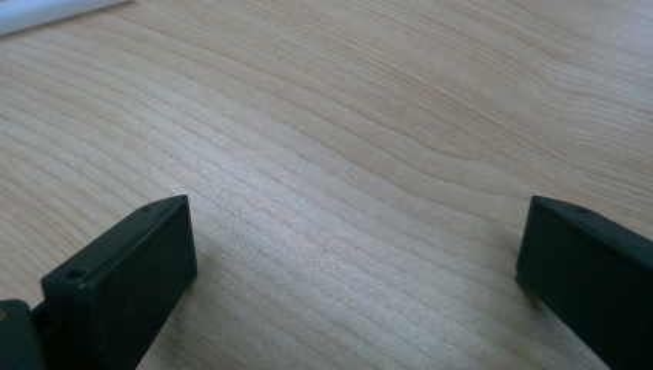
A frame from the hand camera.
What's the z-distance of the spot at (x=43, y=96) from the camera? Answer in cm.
13.1 centimeters
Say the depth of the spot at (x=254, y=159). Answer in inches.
4.6 inches
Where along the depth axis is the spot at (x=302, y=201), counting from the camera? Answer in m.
0.112 meters
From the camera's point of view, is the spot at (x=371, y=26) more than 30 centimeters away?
No
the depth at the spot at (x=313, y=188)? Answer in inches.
4.5 inches
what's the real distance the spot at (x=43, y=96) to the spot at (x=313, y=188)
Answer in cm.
11.5 centimeters
